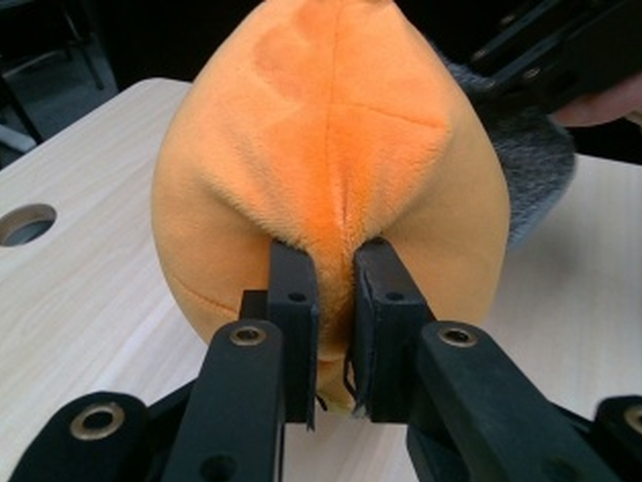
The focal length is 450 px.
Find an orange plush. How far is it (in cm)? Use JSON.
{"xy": [326, 154], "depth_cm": 9.7}
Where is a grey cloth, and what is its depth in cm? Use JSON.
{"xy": [532, 146], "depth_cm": 22.0}
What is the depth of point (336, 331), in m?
0.10
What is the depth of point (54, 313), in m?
0.28
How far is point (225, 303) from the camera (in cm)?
11.8
